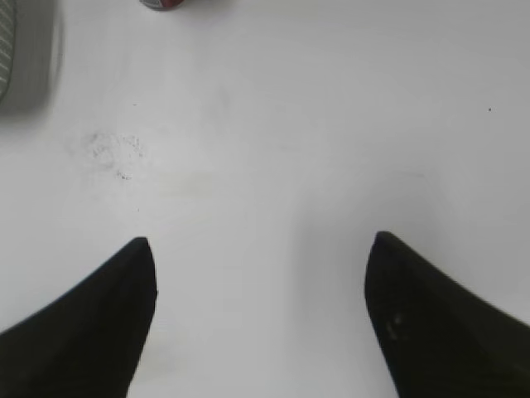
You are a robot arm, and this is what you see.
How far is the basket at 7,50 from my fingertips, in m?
From the end effector fingertips to the basket at 7,50 it is 0.320 m.
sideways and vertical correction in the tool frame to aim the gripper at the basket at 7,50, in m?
To center the basket at 7,50 on the tool axis, the gripper moves 0.199 m to the left and 0.035 m up.
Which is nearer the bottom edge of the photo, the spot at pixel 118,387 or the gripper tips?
The spot at pixel 118,387 is closer to the bottom edge than the gripper tips.
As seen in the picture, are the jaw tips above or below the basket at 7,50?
The jaw tips appear below the basket at 7,50 in the picture.
